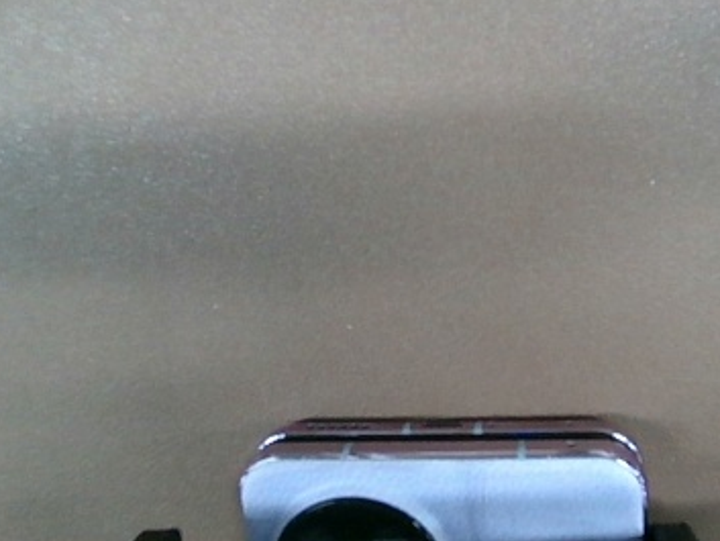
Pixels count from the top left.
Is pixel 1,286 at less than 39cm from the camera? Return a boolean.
true
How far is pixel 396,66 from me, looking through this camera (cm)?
13.9cm
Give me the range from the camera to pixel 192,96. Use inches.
5.9in
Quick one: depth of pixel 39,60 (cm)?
15.4cm
